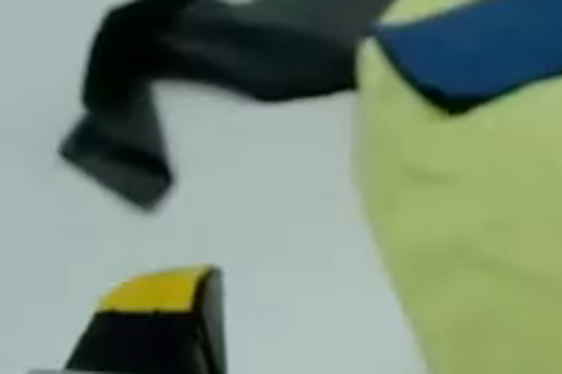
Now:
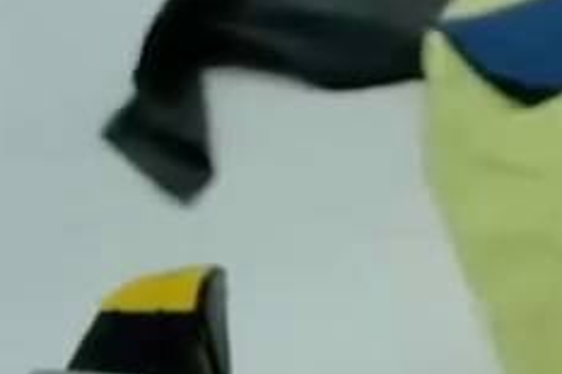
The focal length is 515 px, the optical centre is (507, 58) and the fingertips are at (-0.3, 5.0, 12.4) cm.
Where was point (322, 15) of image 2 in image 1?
[257, 27]
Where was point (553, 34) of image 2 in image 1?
[490, 40]
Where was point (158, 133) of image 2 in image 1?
[114, 145]
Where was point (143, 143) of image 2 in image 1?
[101, 156]
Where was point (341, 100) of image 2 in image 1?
[277, 111]
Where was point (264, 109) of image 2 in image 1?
[209, 120]
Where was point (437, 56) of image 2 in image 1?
[370, 66]
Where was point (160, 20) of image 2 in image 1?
[101, 36]
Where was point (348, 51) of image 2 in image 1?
[282, 63]
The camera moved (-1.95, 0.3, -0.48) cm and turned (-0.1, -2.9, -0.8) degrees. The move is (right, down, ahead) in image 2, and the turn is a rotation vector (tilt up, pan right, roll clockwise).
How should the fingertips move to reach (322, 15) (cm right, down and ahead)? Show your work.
Match in image 1: (257, 27)
Lens distortion: too large to triangulate
Depth by eye ≈ 30.3 cm
Right of the camera ≈ -11.5 cm
Down from the camera ≈ -2.6 cm
From the fingertips = (right, down, depth) - fingertips = (-11.5, -2.6, 30.3) - (-0.3, 5.0, 12.4) = (-11.2, -7.6, 17.9) cm
If I closed now, would that point be between the fingertips? no
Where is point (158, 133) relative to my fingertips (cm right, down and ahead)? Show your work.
Match in image 1: (114, 145)
Lens distortion: too large to triangulate
Depth by eye ≈ 22.5 cm
Right of the camera ≈ -18.5 cm
Down from the camera ≈ 4.0 cm
From the fingertips = (right, down, depth) - fingertips = (-18.5, 4.0, 22.5) - (-0.3, 5.0, 12.4) = (-18.2, -1.0, 10.1) cm
If I closed now, would that point be between the fingertips? no
